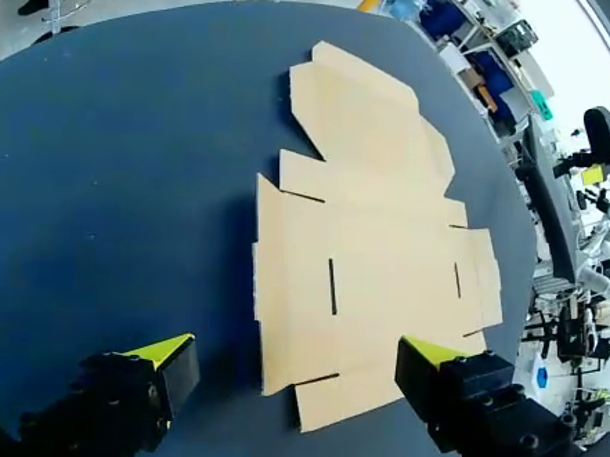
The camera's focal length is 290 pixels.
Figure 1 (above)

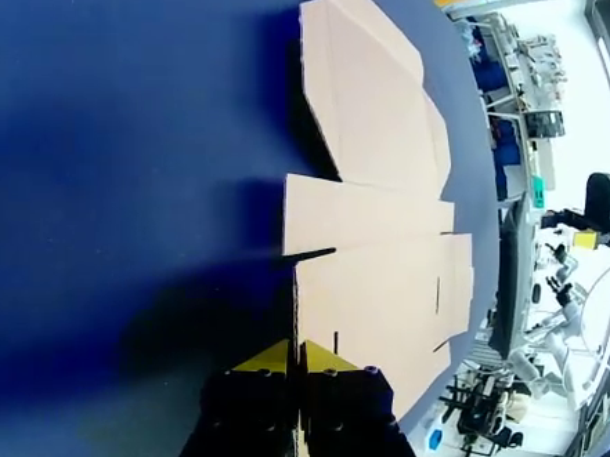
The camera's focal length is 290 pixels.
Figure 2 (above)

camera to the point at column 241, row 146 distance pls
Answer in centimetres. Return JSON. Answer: {"answer_cm": 13.7}
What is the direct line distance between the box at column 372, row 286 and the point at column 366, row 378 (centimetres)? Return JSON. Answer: {"answer_cm": 11.7}
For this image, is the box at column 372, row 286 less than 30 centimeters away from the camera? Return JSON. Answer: {"answer": true}
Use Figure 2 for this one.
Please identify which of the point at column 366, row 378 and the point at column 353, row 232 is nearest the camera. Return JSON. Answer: {"answer": "point at column 366, row 378"}
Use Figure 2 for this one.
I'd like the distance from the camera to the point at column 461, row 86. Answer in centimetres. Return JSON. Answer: {"answer_cm": 44.2}
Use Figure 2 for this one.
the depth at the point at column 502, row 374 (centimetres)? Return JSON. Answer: {"answer_cm": 146.5}
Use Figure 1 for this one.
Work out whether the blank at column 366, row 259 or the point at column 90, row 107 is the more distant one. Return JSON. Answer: {"answer": "blank at column 366, row 259"}
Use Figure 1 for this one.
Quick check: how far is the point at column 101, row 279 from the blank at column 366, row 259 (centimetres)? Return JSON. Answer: {"answer_cm": 20.2}
